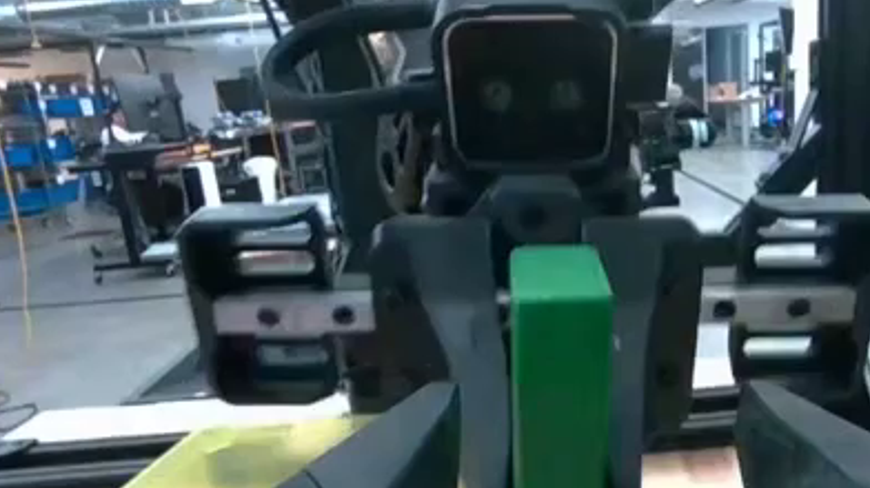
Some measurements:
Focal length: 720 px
### wrist camera vertical offset from the gripper's centerline to the green block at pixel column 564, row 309
I need it in millimetres.
17 mm up in the wrist view.

### How far sideways must you move the gripper to be aligned with the green block (millimetres)?
Just about 7 mm to the left.

